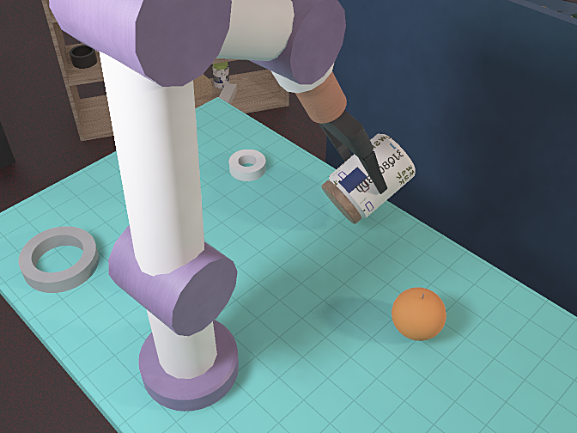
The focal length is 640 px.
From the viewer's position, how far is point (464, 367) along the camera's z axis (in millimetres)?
842

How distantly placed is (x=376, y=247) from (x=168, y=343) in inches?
15.25

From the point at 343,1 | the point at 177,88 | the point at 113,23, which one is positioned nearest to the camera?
the point at 113,23

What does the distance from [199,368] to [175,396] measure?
0.044 m

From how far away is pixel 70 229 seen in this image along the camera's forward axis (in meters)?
0.981

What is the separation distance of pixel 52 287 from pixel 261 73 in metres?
2.093

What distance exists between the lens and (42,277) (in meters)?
0.912

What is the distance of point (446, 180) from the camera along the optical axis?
57.19 inches

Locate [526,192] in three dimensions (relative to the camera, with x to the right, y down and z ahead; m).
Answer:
(0.479, -0.049, 1.308)

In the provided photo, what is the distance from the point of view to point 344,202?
943 millimetres

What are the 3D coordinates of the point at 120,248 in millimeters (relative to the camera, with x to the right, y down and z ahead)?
(-179, 34, 678)

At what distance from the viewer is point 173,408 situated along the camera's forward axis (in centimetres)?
78.7

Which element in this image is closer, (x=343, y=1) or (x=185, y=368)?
(x=185, y=368)

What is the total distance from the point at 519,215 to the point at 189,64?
1031 mm

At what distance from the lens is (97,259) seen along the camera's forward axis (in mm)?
960

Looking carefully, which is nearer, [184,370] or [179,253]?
[179,253]

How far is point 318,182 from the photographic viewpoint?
109.8cm
